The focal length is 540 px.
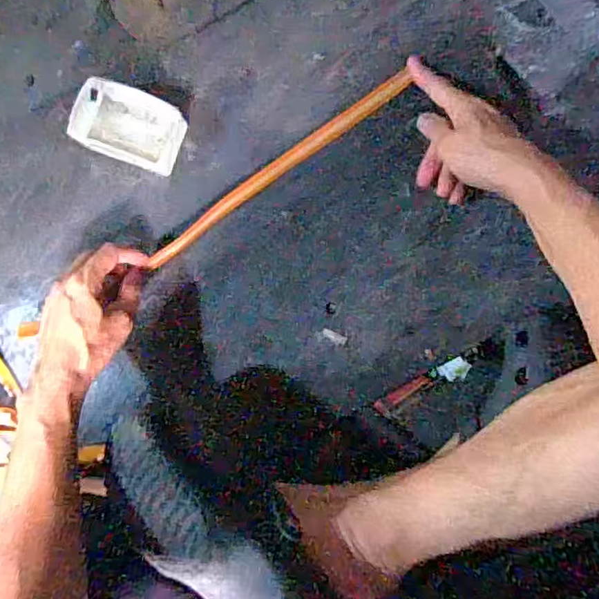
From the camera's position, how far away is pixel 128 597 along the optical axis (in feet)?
1.441

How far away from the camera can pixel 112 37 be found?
555 mm

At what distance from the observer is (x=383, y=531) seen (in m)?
0.474

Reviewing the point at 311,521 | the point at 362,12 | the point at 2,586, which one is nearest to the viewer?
the point at 2,586

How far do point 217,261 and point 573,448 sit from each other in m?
0.350

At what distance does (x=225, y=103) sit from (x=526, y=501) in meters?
0.447

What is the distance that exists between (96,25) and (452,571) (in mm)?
627

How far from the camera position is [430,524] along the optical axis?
0.467 metres

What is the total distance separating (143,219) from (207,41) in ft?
0.658

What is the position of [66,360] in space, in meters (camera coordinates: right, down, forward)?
(-0.195, 0.050, 0.443)

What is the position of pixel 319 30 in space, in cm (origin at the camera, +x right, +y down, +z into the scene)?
(2.0, -27.9, 53.9)

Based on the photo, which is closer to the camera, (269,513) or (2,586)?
(2,586)

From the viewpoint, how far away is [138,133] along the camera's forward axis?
0.531 metres

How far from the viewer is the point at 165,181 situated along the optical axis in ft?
1.790

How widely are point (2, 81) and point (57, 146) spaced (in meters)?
0.103

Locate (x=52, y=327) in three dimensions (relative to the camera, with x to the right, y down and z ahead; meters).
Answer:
(-0.215, 0.023, 0.459)

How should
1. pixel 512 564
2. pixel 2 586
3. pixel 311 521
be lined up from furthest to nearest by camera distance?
pixel 311 521, pixel 512 564, pixel 2 586

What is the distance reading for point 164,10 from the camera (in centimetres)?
56.1

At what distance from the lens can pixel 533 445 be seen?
1.464 feet

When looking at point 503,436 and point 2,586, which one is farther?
point 503,436

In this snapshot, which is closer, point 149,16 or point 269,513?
point 269,513

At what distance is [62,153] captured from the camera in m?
0.552

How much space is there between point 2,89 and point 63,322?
0.300 m
